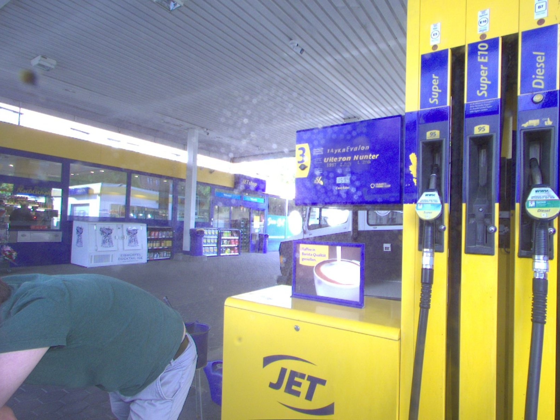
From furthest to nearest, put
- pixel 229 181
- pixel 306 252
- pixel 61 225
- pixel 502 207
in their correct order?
pixel 229 181
pixel 61 225
pixel 306 252
pixel 502 207

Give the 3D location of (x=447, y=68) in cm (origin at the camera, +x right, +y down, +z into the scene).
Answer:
(65, -53, 132)

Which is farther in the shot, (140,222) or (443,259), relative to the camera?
(140,222)

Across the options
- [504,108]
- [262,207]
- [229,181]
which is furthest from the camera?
[262,207]

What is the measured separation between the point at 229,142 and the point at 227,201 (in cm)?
252

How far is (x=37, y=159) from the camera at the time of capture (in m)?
10.2

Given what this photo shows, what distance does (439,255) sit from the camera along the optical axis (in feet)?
15.8

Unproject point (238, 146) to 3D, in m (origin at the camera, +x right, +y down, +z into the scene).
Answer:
(-1.83, -2.65, 15.12)

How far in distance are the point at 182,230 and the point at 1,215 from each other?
5.93 meters

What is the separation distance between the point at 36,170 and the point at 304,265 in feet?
37.5

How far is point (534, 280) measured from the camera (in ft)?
13.6

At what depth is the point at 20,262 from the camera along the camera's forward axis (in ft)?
29.4

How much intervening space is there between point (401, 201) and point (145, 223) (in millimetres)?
11880

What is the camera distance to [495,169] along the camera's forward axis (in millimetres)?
1260

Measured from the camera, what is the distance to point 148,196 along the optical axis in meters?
17.2

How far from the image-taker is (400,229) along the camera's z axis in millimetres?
1421

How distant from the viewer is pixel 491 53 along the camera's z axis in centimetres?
105

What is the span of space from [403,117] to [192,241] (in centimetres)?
1148

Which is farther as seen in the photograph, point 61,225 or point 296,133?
point 61,225

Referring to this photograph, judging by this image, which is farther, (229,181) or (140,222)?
(229,181)

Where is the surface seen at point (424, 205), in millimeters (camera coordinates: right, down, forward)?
(546, -16, 1287)

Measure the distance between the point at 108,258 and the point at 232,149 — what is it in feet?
24.9

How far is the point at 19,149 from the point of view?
355 inches
